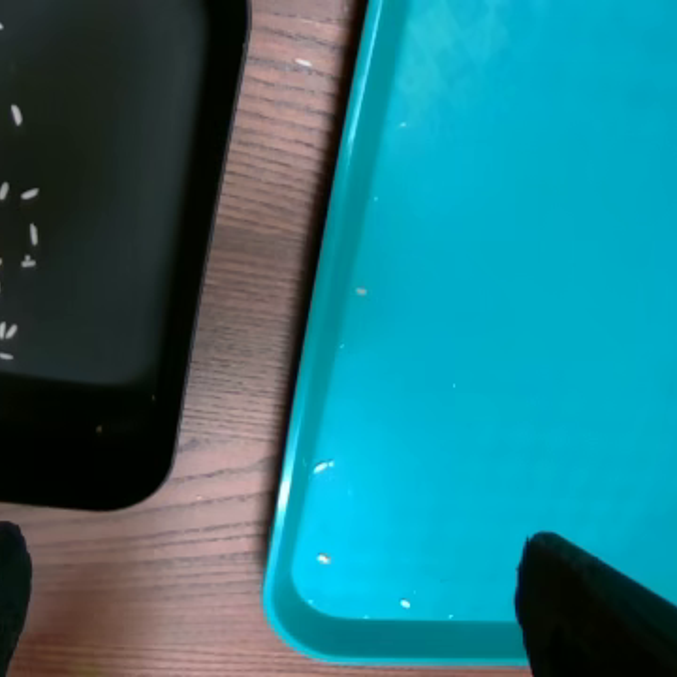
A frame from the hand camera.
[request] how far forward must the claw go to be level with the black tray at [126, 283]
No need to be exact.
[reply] approximately 14 centimeters
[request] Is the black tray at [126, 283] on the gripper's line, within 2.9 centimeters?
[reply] nope
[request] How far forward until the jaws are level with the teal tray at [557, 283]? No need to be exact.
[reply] approximately 16 centimeters
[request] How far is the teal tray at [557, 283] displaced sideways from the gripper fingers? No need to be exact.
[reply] right by 11 centimeters
